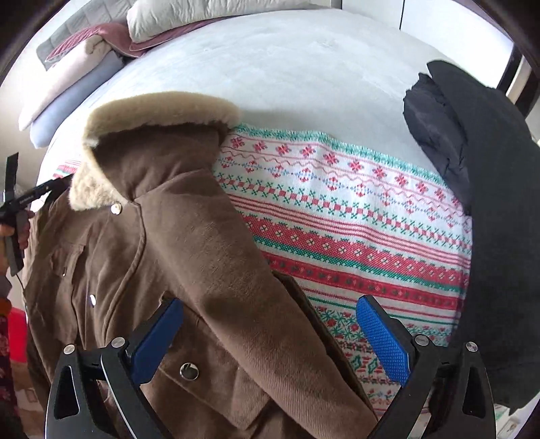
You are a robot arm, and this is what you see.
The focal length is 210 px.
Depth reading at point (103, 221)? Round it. The camera is 9 in from point (103, 221).
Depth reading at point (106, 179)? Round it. The camera is 7 in from point (106, 179).
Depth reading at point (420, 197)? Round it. The camera is 8 in from point (420, 197).
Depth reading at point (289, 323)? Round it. The camera is 5 in from point (289, 323).
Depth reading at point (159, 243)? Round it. The camera is 7 in from point (159, 243).
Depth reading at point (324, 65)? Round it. The camera is 13 in from point (324, 65).
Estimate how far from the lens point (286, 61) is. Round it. That's 14 in.
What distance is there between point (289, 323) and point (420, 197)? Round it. Somewhere around 8 in.
